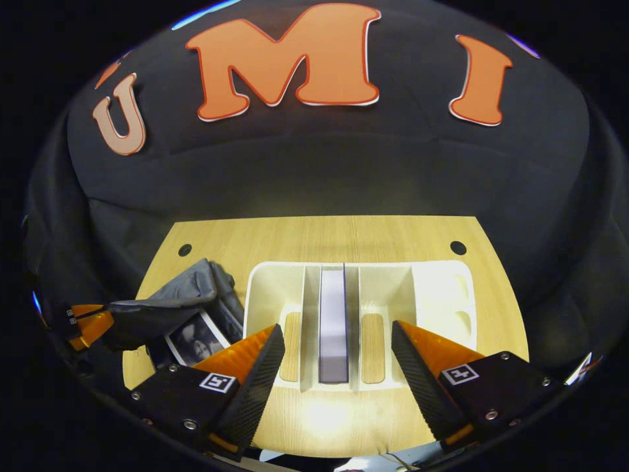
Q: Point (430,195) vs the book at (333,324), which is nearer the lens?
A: book at (333,324)
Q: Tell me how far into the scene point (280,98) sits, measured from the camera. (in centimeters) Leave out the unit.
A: 31.3
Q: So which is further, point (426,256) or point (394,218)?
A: point (394,218)
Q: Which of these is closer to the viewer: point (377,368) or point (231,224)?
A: point (377,368)
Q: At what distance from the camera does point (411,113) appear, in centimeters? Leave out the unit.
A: 32.6
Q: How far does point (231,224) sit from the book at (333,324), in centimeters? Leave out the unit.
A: 55.9
